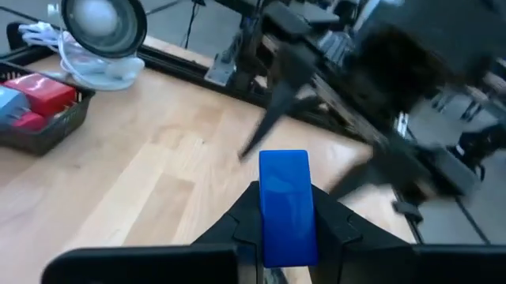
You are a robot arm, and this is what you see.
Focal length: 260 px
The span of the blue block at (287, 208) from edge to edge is 0.7 inches.
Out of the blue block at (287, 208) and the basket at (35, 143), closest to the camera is the blue block.
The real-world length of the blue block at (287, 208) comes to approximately 1.4 inches.
